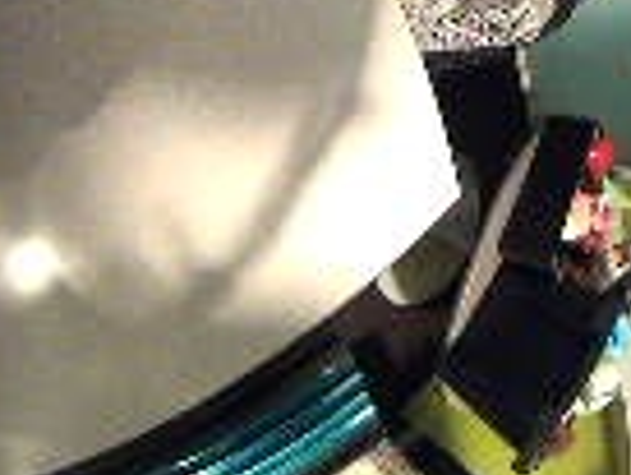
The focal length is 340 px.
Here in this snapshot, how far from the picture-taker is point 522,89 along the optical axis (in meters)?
1.620

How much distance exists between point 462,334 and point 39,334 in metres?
0.878

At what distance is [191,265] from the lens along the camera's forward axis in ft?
0.386

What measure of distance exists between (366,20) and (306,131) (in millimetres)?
52

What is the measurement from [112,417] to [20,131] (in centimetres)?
11.9

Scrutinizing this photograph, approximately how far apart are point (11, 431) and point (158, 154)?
13.5cm

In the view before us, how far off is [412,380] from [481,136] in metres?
1.215

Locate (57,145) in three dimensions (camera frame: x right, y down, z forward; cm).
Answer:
(-7.4, -2.4, 8.0)

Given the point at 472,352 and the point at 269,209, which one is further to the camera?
the point at 472,352

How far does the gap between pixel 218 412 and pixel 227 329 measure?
0.105 metres

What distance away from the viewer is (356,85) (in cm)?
13.0

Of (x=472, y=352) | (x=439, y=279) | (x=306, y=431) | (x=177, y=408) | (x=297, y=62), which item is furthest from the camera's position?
(x=439, y=279)

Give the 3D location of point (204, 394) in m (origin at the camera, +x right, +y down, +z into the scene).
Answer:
(-0.043, 0.069, 0.143)

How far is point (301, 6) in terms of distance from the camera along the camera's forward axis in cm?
10.6

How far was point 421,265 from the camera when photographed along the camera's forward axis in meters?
1.434

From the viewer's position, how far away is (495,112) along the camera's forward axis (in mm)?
1510

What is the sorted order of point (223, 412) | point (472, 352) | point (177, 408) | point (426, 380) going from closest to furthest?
1. point (177, 408)
2. point (223, 412)
3. point (472, 352)
4. point (426, 380)

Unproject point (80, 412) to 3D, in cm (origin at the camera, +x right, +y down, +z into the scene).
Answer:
(-8.7, 7.8, 11.6)

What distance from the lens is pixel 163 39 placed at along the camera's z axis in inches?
3.37

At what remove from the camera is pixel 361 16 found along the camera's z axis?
121 mm

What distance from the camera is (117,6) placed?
74 mm

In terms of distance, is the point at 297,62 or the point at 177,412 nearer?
the point at 297,62

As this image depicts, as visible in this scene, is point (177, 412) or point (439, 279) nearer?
point (177, 412)
